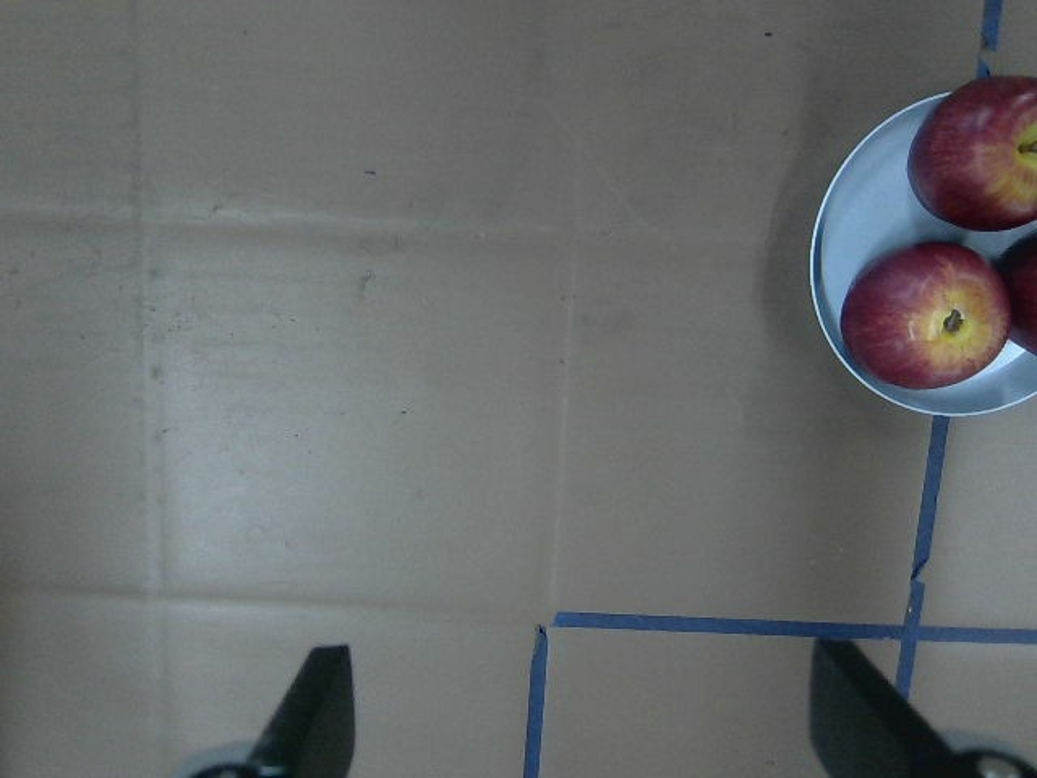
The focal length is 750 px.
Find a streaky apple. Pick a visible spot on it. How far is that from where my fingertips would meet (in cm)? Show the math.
Where the fingertips would meet: at (579, 665), depth: about 16.0 cm
Streaky apple: at (924, 320), depth: about 38.3 cm
Ahead = object depth - fingertip depth = 38.3 - 16.0 = 22.3 cm
Right of the fingertips: about 19.2 cm
Down from the fingertips: about -9.3 cm
Straight-line distance = sqrt(ahead^2 + right^2 + down^2) = sqrt(22.3^2 + 19.2^2 + (-9.3)^2) = 30.9 cm
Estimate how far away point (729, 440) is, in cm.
46.1
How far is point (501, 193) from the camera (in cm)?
43.6
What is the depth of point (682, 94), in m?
0.43
